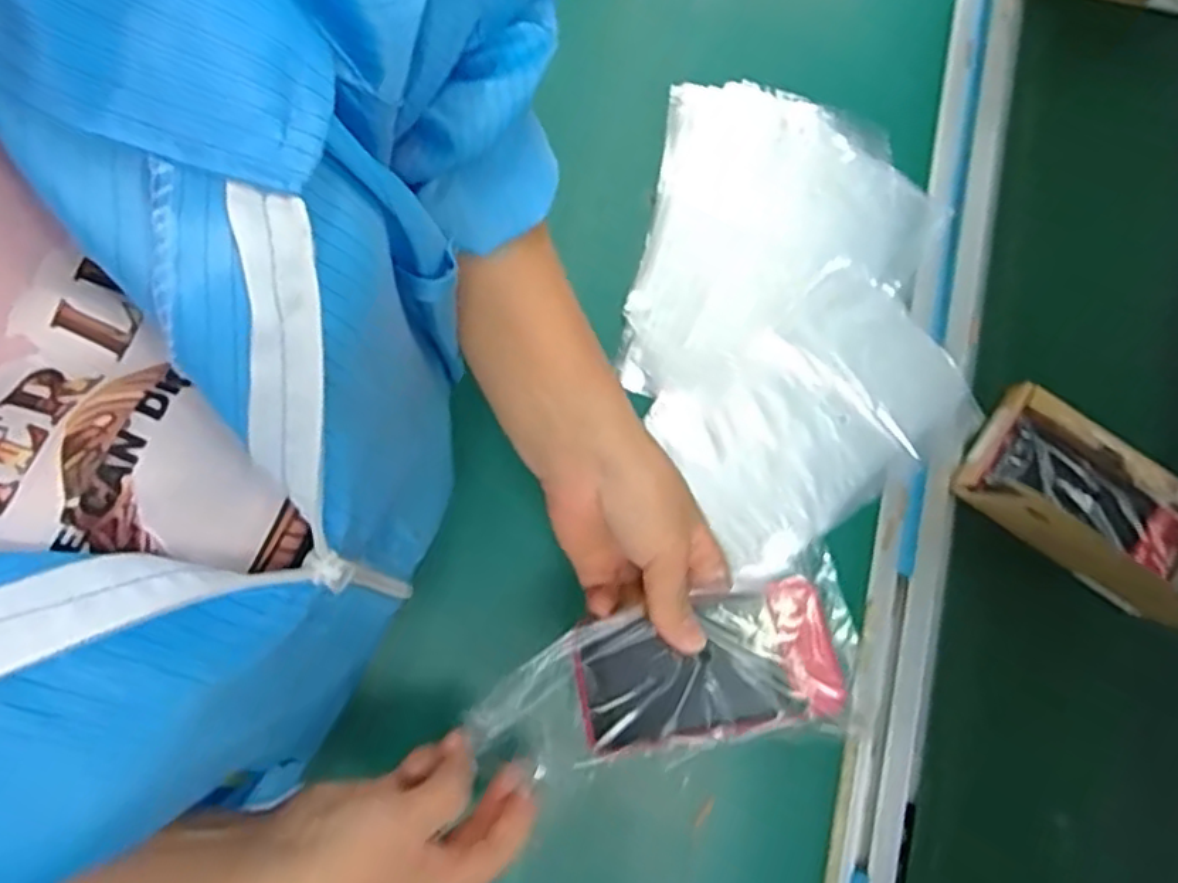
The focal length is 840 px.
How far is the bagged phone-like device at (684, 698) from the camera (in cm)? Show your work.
Edge pixels: (477, 757), (855, 627)
True span ≈ 18.9 cm
Span in pixels = √((855 − 477)² + (757 − 627)²) = 400 px
Distance = focal length × true span ÷ span in pixels = 840 × 18.9 ÷ 400 = 39.7 cm
